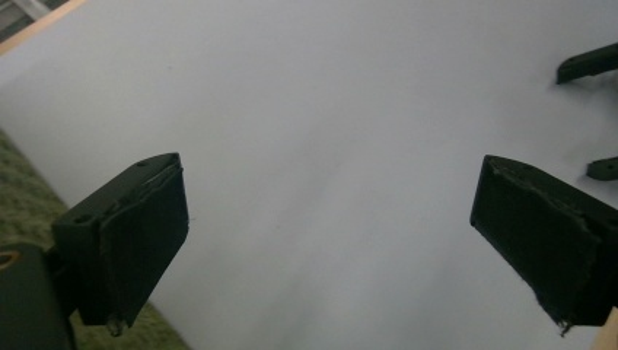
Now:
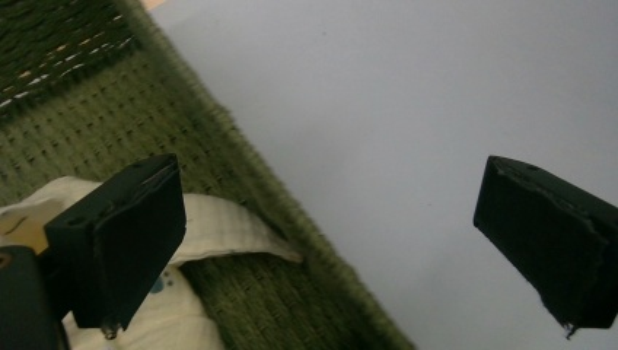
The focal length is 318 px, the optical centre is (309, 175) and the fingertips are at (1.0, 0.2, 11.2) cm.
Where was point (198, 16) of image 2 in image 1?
[34, 71]
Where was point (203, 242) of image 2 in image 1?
out of view
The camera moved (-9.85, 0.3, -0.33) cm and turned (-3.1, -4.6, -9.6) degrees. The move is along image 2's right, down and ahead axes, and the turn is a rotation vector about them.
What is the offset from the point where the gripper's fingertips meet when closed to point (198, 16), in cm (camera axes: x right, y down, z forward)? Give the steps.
In image 1: (34, 71)
Lens distortion: small
With the camera's turn undone = (34, 71) rotated by (3.1, 4.6, 9.6) degrees = (91, 18)
Shift in x = 91 − 198 = -107 px
Pixels from centre = 91 − 309 = -218 px
Depth = (focal length × move right − pixels from centre × move ahead) ÷ shift = (318 × (-9.85) − (-218) × (-0.33)) ÷ (-107) = (-3132.3 − 71.94) ÷ (-107) = -3204.24 ÷ (-107) = 29.9 cm
Right of the camera ≈ -10.5 cm
Down from the camera ≈ -15.1 cm
Offset = (right, down, depth) − fingertips = (-10.5, -15.1, 29.9) − (1.0, 0.2, 11.2) = (-11.5, -15.3, 18.7) cm
Between the fingers? no
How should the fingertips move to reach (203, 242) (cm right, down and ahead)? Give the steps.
In image 1: out of view, so can't triangulate
Estimated depth ≈ 17.4 cm
Right of the camera = (x − centre x) × depth ÷ focal length = (203 − 309) × 17.4 ÷ 318 = -5.8 cm
Down from the camera = (y − centre y) × depth ÷ focal length = (242 − 175) × 17.4 ÷ 318 = 3.7 cm
Offset = (right, down, depth) − fingertips = (-5.8, 3.7, 17.4) − (1.0, 0.2, 11.2) = (-6.8, 3.5, 6.2) cm
Between the fingers? no
